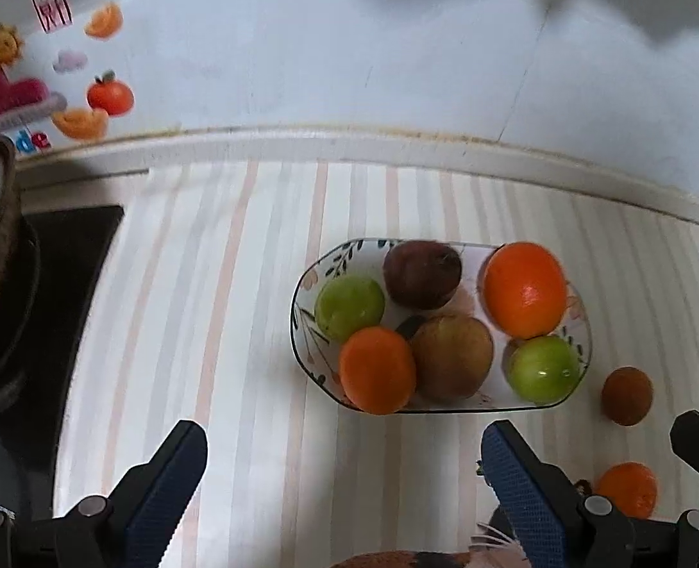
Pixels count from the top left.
**Give me the direct distance from the spot at pixel (300, 55) to the spot at pixel (429, 267). (in cm)**
23.4 cm

**i need the depth for the spot at pixel (402, 64)
(in cm)**
33.7 cm

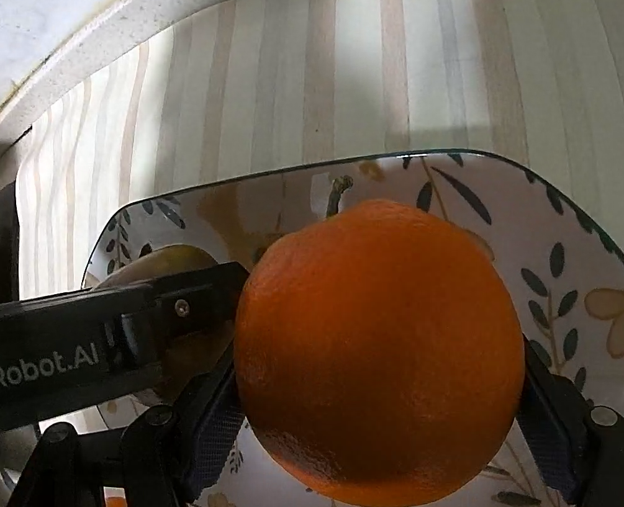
**Give me the direct distance from the spot at pixel (508, 190) to the spot at pixel (541, 131). (in cm)**
4.0 cm

**i need the depth for the spot at pixel (582, 344)
(in cm)**
9.9 cm

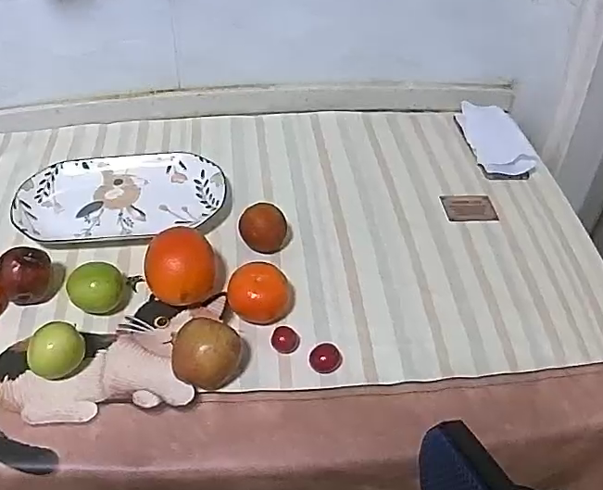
**Give me the direct distance from the spot at pixel (470, 242) to the spot at pixel (63, 118). (in cm)**
61.6 cm

**i need the depth for the spot at pixel (480, 483)
(in cm)**
9.6 cm

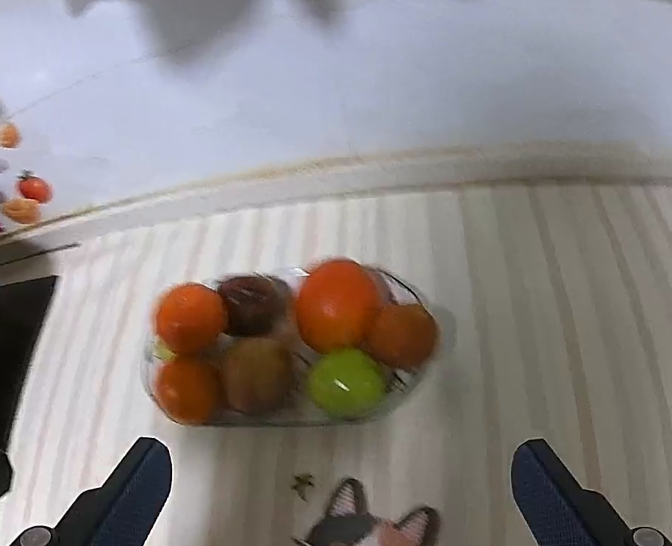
**Give me the direct distance from the spot at pixel (387, 53) to the spot at pixel (588, 37). (in cm)**
20.0 cm

**i need the depth for the spot at pixel (292, 210)
(in cm)**
53.9 cm

